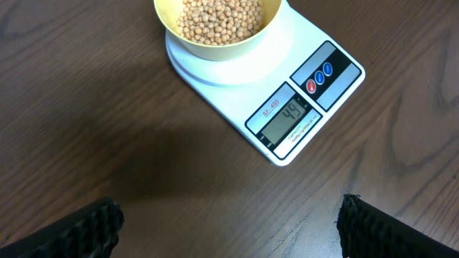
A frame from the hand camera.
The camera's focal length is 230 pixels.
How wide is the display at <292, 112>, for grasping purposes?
19 mm.
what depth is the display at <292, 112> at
248 mm.
